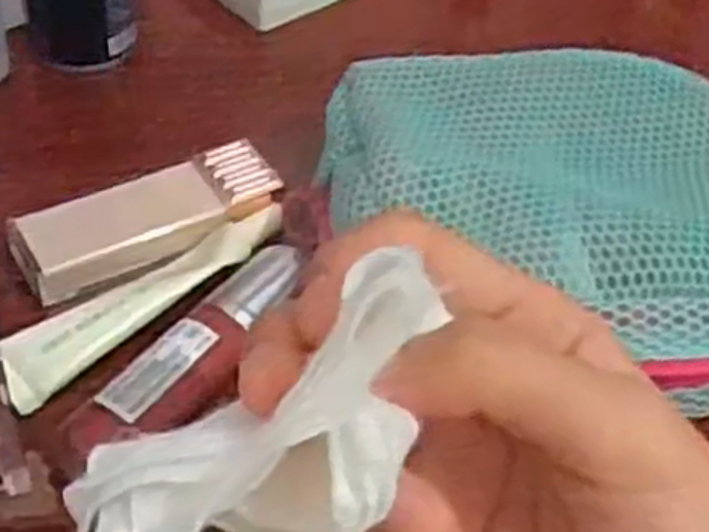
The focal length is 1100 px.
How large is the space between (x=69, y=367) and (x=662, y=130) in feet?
0.690

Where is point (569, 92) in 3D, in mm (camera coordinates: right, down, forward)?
(75, -61, 386)

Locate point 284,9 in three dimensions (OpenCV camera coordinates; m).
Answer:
(-0.030, -0.112, 0.475)

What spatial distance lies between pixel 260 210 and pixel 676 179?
0.450 feet

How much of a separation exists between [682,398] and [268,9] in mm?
247

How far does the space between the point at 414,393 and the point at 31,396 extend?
0.165m

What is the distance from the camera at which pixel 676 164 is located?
36.7 centimetres

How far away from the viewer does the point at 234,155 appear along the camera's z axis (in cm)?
38.7

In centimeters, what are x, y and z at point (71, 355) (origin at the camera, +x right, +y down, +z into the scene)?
(-8.7, 2.7, 33.3)

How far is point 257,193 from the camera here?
37.7 centimetres

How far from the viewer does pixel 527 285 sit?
0.748ft

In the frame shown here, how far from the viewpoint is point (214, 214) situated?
369 millimetres

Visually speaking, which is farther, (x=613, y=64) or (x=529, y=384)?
(x=613, y=64)

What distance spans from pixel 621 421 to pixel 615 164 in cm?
18.3

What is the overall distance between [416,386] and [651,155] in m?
0.200

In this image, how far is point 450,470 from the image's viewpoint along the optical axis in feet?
0.771

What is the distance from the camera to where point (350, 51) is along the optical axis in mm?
633

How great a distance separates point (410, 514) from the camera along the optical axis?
18.6 cm

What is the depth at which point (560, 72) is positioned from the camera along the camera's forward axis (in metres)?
0.391
